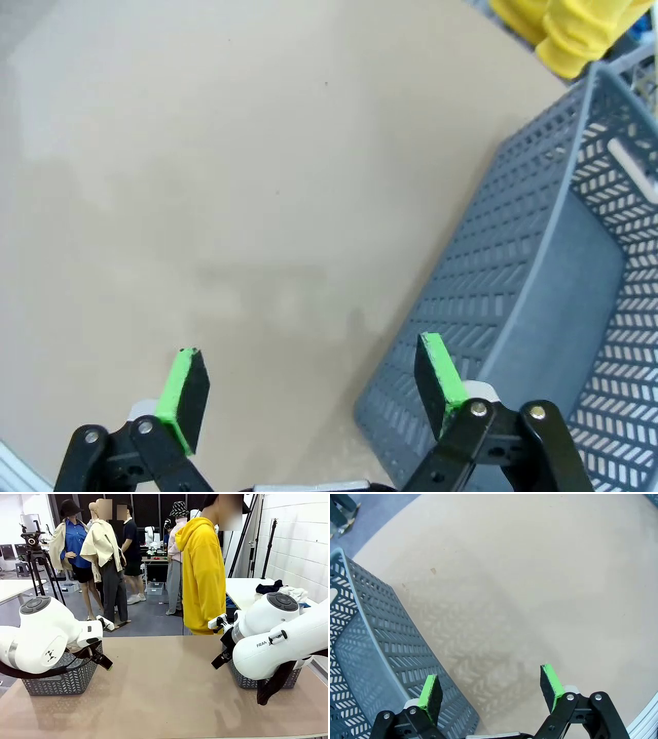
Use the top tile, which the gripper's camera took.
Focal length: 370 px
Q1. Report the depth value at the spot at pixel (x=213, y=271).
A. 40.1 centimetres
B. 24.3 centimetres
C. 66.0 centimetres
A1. B

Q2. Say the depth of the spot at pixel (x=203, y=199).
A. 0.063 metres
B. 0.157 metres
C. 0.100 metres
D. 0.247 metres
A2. D

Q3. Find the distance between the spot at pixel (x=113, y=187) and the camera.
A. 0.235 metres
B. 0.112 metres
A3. A

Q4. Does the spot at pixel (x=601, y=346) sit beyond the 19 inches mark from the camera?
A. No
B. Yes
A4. A

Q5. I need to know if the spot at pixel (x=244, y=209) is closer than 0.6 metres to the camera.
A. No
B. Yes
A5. B

